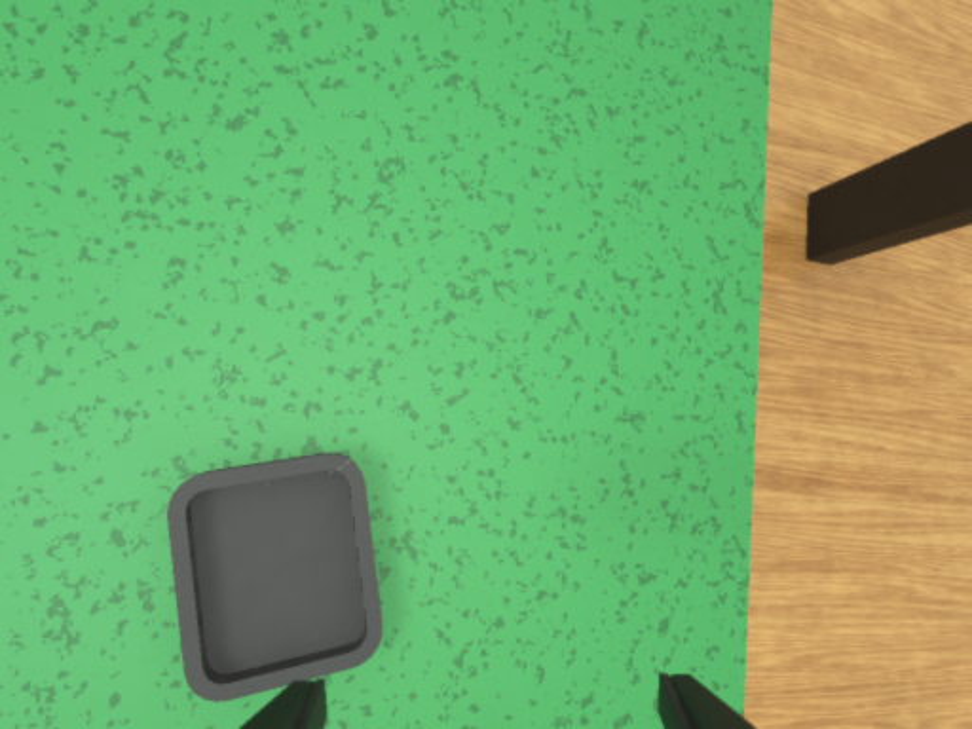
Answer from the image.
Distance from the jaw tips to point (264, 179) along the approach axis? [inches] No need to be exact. 7
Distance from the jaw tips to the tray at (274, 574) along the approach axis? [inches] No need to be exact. 5
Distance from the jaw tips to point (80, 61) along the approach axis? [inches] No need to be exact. 6
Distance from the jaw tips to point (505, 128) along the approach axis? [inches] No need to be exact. 8
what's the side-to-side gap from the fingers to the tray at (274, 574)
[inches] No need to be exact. 4 to the left
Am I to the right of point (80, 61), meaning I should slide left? yes
